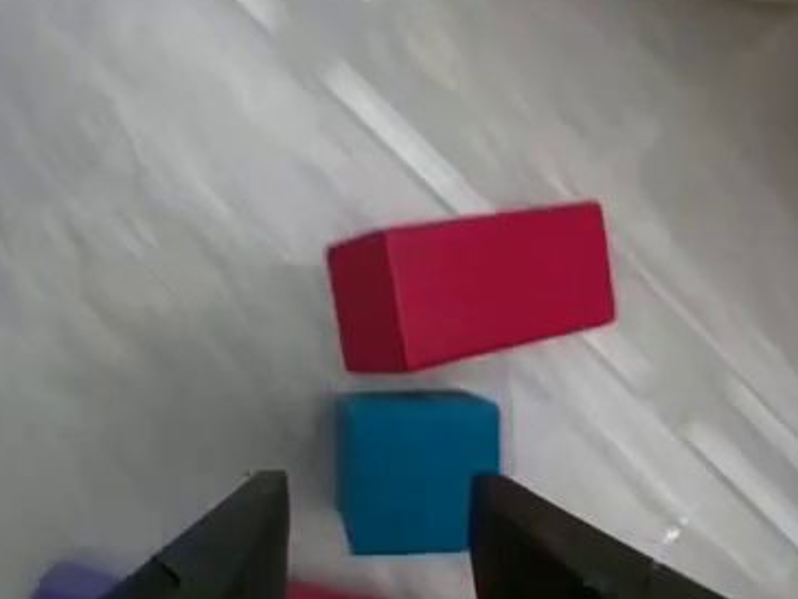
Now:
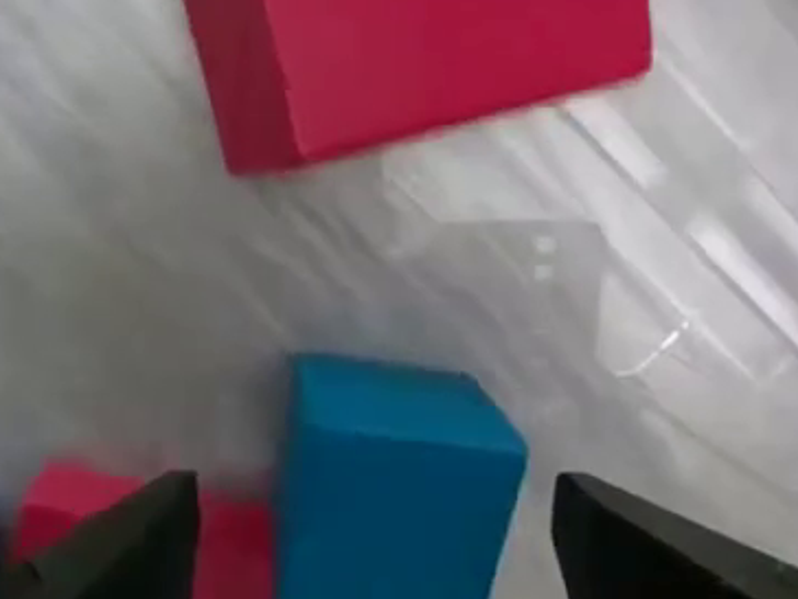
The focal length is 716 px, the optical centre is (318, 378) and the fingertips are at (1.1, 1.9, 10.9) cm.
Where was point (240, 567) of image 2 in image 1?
out of view
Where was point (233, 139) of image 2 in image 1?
[351, 350]
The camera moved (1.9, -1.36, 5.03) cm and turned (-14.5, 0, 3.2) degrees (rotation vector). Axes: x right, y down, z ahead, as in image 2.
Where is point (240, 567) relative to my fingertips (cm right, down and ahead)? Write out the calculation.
Match in image 1: out of view, so can't triangulate
Depth by eye ≈ 11.3 cm
Right of the camera = (x − centre x) × depth ÷ focal length = (240 − 318) × 11.3 ÷ 716 = -1.2 cm
Down from the camera = (y − centre y) × depth ÷ focal length = (567 − 378) × 11.3 ÷ 716 = 3.0 cm
Offset = (right, down, depth) − fingertips = (-1.2, 3.0, 11.3) − (1.1, 1.9, 10.9) = (-2.3, 1.1, 0.4) cm
Between the fingers? maybe
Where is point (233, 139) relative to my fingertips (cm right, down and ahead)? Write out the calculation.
Match in image 1: (351, 350)
Lens distortion: small
With the camera's turn undone = (351, 350) rotated by (14.5, 0, -3.2) degrees = (346, 161)
Shift in x = 346 − 233 = 113 px
Pixels from centre = 346 − 318 = 28 px
Depth = (focal length × move right − pixels from centre × move ahead) ÷ shift = (716 × 1.9 − 28 × 5.03) ÷ 113 = (1360.4 − 140.84) ÷ 113 = 1219.56 ÷ 113 = 10.8 cm
Right of the camera = (x − centre x) × depth ÷ focal length = (233 − 318) × 10.8 ÷ 716 = -1.3 cm
Down from the camera = (y − centre y) × depth ÷ focal length = (139 − 378) × 10.8 ÷ 716 = -3.6 cm
Offset = (right, down, depth) − fingertips = (-1.3, -3.6, 10.8) − (1.1, 1.9, 10.9) = (-2.4, -5.5, -0.1) cm
Between the fingers? no
